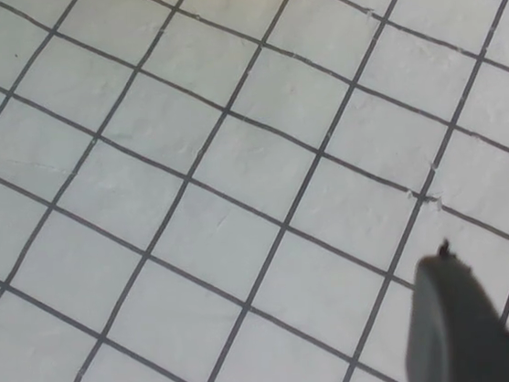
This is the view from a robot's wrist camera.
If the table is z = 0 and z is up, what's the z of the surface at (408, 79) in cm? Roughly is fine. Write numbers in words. zero centimetres
